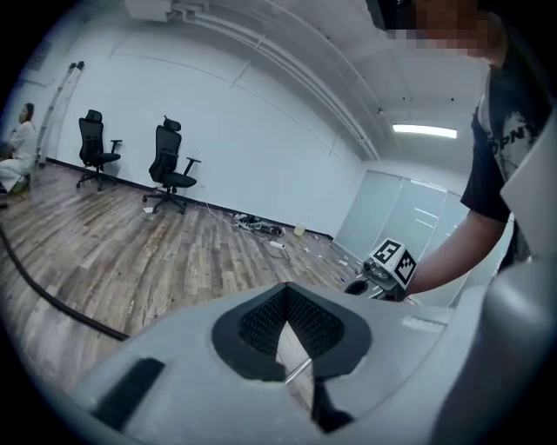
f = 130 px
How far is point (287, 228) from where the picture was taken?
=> 305.1 cm
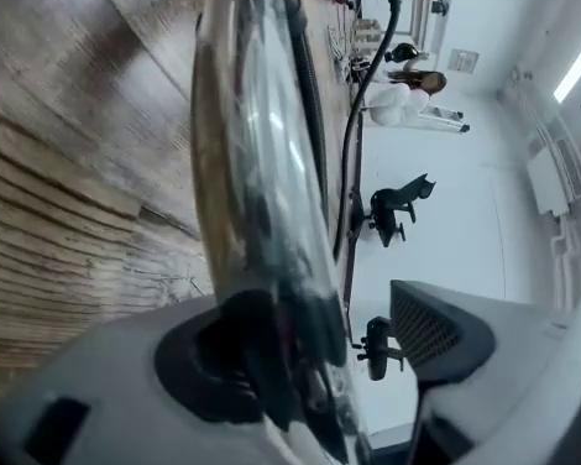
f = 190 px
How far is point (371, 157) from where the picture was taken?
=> 242.1 cm
